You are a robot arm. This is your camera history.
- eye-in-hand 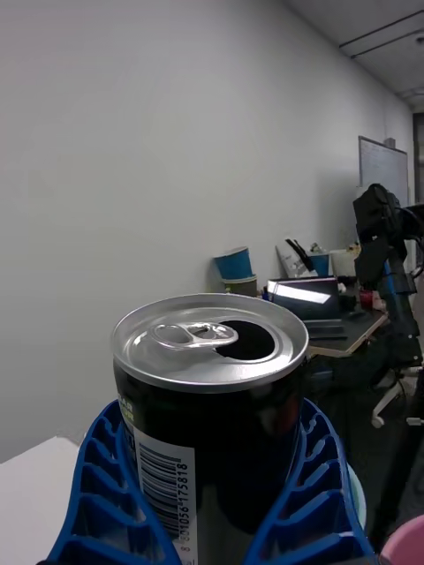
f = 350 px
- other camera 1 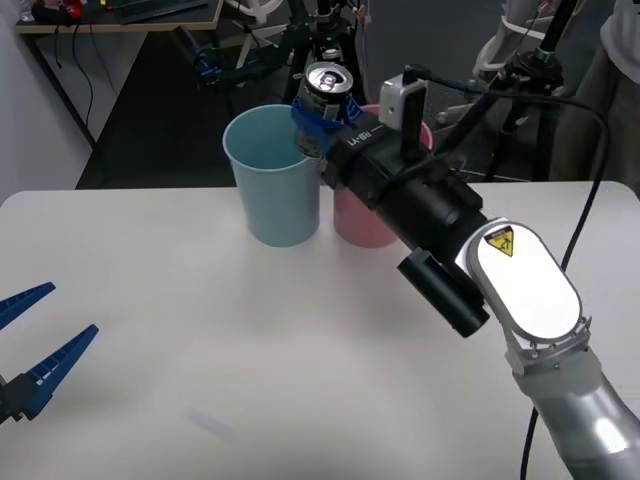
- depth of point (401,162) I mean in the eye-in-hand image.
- 3.87 m
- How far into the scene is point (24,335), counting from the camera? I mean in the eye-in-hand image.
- 1.21 m
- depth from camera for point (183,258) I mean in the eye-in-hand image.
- 1.79 m
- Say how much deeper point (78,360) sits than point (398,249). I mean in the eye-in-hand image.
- 0.88 m
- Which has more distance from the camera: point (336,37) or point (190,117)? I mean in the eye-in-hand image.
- point (336,37)
